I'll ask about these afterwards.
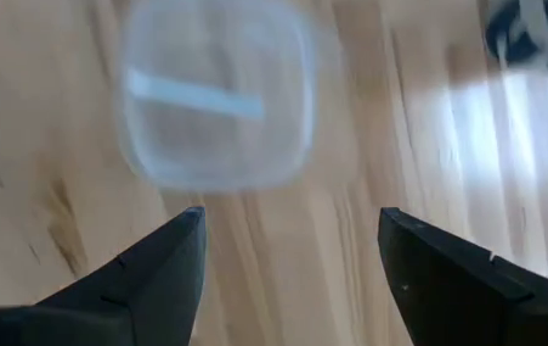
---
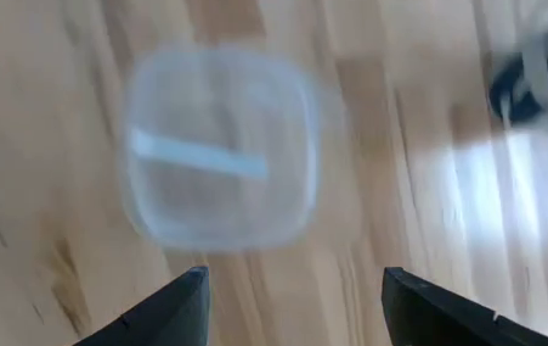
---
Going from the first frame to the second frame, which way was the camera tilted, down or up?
Up.

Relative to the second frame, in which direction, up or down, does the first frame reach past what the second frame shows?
Down.

